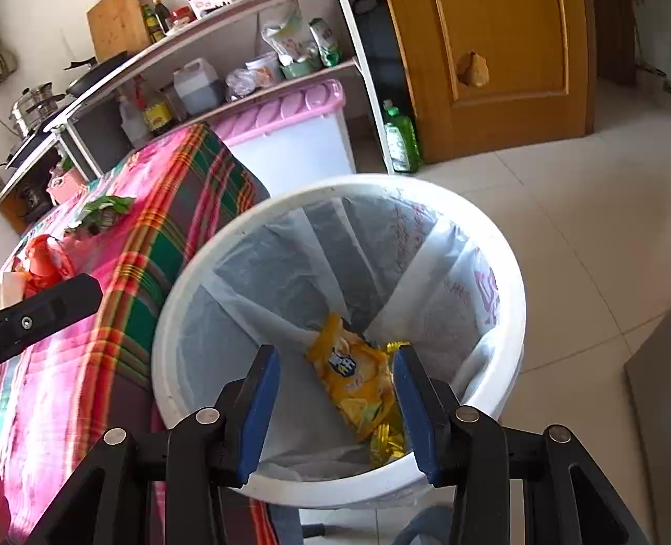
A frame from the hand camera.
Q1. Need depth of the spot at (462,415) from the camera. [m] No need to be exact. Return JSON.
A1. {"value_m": 0.07}

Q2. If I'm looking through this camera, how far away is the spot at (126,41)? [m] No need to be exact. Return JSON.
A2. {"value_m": 0.85}

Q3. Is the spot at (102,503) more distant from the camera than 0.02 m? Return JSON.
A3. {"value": true}

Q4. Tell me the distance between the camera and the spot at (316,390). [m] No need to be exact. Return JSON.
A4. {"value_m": 0.31}

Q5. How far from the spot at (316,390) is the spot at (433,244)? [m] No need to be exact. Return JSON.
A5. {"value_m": 0.18}

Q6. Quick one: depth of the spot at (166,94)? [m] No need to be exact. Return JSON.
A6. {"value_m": 1.03}

